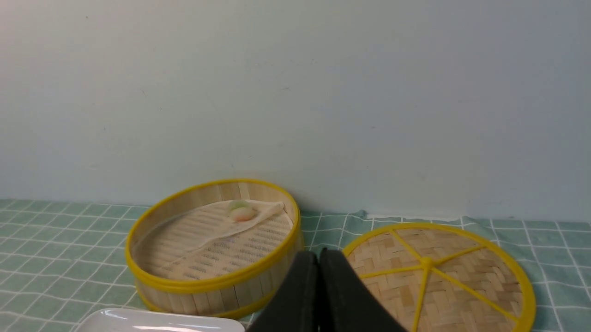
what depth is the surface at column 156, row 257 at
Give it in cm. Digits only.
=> 64.5
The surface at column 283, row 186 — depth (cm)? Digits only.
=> 74.3
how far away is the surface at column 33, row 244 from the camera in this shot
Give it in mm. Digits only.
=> 775
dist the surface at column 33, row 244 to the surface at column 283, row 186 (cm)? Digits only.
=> 47.5
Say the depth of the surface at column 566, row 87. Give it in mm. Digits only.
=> 548
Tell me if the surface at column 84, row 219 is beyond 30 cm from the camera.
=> yep
